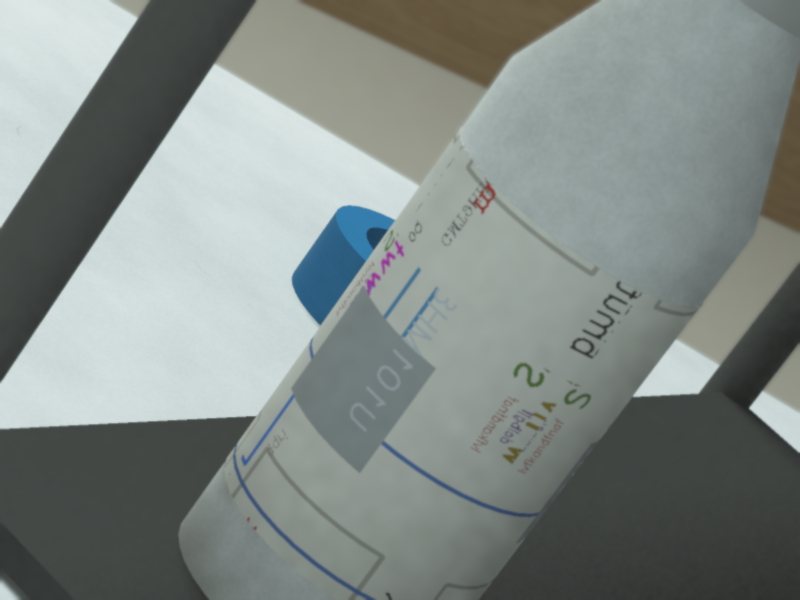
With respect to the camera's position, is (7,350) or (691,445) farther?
(691,445)

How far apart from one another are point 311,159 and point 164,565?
0.29 m

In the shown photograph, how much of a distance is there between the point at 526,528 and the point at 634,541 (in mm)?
155

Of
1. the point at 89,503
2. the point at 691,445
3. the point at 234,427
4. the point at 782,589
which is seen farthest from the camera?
the point at 691,445

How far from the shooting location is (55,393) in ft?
1.69

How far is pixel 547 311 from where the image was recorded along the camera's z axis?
43.8 centimetres

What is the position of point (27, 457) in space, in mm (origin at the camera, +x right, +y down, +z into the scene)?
(-63, 27, 467)

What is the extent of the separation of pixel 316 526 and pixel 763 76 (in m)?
0.10

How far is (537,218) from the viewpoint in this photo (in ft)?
1.43

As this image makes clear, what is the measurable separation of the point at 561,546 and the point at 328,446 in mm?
143

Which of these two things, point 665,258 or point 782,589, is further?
point 782,589

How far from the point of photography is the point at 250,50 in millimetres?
3474

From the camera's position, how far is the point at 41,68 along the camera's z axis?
2.186 feet

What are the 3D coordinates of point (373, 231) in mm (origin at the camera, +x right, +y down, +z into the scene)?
(-6, -16, 653)

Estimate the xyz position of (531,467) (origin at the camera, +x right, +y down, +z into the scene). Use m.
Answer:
(0.022, 0.028, 0.451)

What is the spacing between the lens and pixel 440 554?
455 millimetres

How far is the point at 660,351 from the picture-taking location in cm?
45.3

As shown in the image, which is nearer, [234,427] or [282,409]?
[282,409]

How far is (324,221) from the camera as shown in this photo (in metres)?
0.70

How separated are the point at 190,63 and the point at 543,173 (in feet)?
0.19

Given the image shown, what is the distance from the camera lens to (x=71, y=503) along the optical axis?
46.3cm

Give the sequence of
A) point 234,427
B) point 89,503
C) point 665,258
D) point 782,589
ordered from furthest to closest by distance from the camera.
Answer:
point 782,589, point 234,427, point 89,503, point 665,258

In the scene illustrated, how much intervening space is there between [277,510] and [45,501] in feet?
0.13
